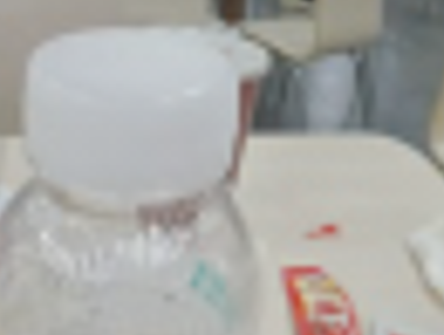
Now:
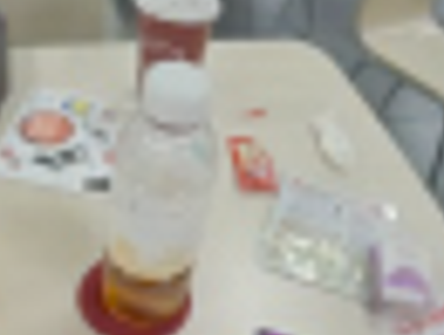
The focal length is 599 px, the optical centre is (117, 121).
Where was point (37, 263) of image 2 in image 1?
out of view
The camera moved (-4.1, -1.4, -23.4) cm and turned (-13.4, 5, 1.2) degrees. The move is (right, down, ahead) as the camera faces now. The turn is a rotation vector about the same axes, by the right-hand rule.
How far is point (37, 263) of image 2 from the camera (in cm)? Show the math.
Same point in image 1: out of view, so can't triangulate
Depth by eye ≈ 48.9 cm
